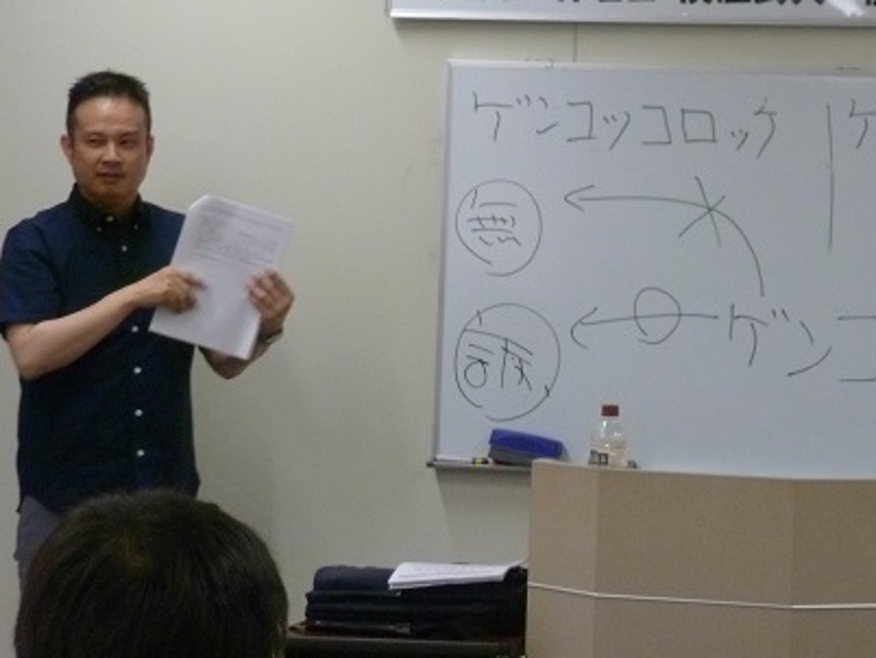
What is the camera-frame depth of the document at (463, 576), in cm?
564.0
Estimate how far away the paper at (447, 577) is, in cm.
564.0
